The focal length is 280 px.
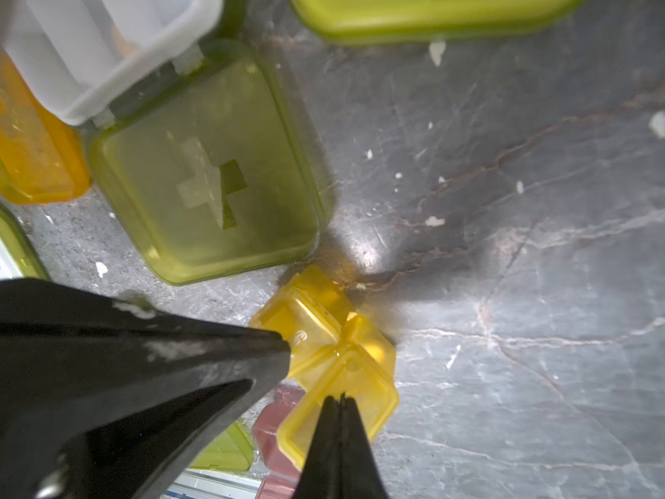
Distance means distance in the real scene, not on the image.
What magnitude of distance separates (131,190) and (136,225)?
0.63 inches

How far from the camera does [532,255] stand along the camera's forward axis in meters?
0.095

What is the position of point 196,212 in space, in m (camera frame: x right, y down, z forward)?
(-0.062, -0.016, 0.132)

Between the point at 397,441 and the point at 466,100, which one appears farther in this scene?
the point at 397,441

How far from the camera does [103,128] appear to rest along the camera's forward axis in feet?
0.388

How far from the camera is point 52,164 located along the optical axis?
0.149 metres

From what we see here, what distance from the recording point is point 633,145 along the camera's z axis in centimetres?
7.4

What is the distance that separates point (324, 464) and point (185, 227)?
0.115 m

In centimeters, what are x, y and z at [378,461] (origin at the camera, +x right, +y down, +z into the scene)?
(1.2, 5.0, 7.0)

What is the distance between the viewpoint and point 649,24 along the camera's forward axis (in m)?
0.064

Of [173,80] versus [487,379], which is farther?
[487,379]

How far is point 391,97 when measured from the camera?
0.293 feet

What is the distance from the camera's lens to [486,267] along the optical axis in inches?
4.01

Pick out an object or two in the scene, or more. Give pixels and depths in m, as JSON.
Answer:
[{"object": "cross-marked pillbox", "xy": [210, 173], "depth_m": 0.120}]

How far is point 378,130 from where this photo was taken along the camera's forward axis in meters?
0.095

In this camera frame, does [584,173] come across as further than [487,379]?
No

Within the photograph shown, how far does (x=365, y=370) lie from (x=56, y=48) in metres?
0.147

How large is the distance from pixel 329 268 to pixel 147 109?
0.302ft
